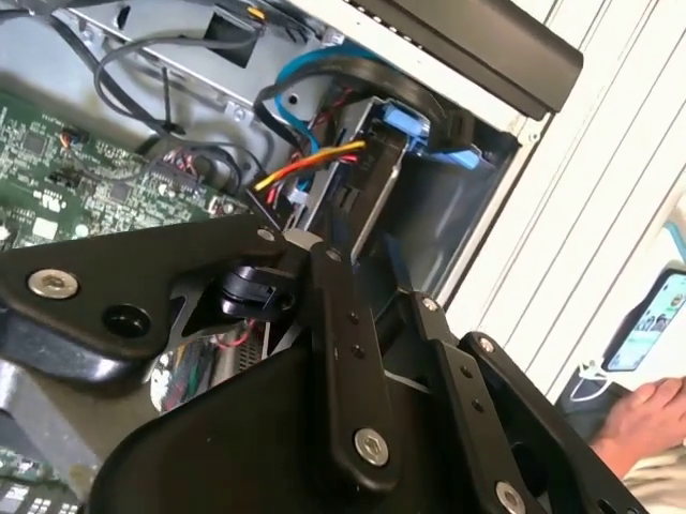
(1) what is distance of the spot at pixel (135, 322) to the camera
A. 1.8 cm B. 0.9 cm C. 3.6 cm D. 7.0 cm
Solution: D.
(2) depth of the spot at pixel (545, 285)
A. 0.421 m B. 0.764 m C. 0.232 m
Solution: A.
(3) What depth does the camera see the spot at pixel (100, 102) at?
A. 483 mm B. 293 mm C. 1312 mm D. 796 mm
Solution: B.
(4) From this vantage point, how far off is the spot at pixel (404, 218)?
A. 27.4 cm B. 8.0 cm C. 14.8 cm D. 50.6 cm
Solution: A.
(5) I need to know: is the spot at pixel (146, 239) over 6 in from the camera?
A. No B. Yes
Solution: A.
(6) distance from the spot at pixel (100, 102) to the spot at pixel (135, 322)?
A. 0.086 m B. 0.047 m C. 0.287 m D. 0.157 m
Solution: C.
